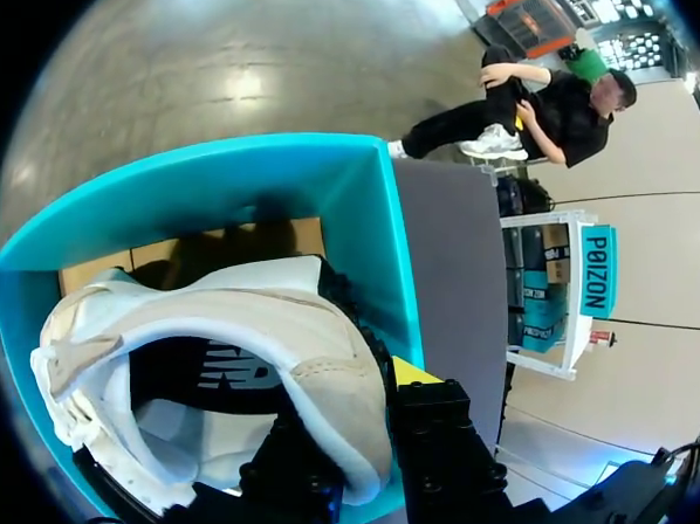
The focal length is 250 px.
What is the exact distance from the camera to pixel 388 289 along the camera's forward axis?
14.8 centimetres

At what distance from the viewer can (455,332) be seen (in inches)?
13.31

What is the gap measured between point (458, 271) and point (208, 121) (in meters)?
1.144

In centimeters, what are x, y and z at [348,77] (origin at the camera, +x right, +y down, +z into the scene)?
(-3.8, -100.9, 107.6)

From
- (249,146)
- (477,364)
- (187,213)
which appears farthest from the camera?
(477,364)

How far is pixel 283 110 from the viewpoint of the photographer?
3.151 ft

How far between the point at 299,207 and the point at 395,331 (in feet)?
0.429

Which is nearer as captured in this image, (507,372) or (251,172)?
(251,172)

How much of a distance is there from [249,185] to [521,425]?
2236 mm

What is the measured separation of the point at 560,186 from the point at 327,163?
2.016 m

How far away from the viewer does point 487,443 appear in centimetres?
39.2

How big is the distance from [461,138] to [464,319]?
0.865 meters

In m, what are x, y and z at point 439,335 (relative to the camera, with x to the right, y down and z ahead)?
(0.127, 0.105, 0.325)

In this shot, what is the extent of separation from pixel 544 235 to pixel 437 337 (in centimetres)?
100.2

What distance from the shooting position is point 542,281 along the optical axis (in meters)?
0.935

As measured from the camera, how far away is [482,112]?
735 mm

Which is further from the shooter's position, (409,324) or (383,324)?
(383,324)

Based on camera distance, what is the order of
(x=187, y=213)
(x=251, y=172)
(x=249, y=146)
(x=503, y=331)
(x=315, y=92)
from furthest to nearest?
(x=315, y=92), (x=503, y=331), (x=187, y=213), (x=251, y=172), (x=249, y=146)

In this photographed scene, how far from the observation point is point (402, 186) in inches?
11.85

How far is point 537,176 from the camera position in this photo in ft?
4.801

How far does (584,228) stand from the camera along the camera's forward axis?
691 mm

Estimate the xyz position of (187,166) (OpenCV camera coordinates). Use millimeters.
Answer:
(-81, -47, 95)

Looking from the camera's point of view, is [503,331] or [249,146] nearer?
[249,146]
